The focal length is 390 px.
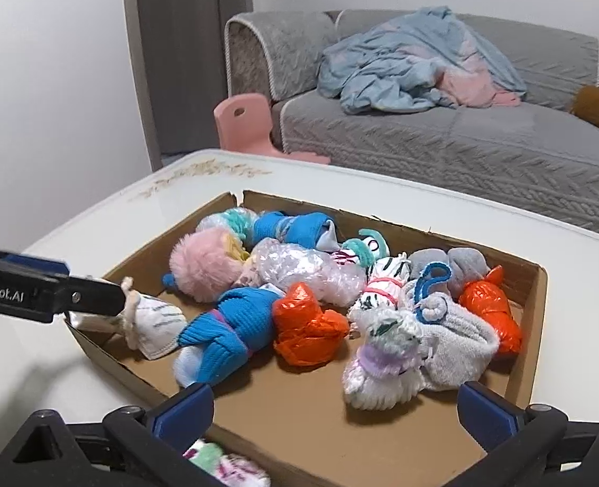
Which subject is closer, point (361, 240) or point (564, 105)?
point (361, 240)

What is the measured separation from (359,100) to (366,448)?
1.150m

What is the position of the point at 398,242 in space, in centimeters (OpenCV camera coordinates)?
(8.7, -0.2, 34.1)

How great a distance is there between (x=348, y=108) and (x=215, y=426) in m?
1.191

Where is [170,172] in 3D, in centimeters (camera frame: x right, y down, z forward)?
(-22.4, -12.8, 65.3)

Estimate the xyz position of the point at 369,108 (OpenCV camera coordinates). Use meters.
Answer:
(0.213, -0.437, 1.194)

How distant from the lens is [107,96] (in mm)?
1314

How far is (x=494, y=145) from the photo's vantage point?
1.009m

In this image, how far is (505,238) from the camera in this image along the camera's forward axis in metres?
0.394

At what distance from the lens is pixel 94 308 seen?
0.193 m

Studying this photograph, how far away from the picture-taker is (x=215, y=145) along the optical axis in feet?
7.531

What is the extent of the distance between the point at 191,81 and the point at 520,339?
2.267m

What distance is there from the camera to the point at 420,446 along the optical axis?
20.2cm

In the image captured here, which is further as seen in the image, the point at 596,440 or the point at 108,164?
the point at 108,164

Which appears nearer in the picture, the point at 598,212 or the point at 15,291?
the point at 15,291

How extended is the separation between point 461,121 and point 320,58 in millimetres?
689

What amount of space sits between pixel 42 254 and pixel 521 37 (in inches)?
66.50

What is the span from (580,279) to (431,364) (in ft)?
0.760

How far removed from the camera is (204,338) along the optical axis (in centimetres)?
24.1

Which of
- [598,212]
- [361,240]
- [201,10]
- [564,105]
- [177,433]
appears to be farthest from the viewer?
[201,10]

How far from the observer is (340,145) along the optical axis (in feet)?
4.157

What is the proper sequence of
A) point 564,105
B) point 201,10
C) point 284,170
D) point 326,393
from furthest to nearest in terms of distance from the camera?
point 201,10
point 564,105
point 284,170
point 326,393

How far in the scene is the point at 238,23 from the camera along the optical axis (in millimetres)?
1257
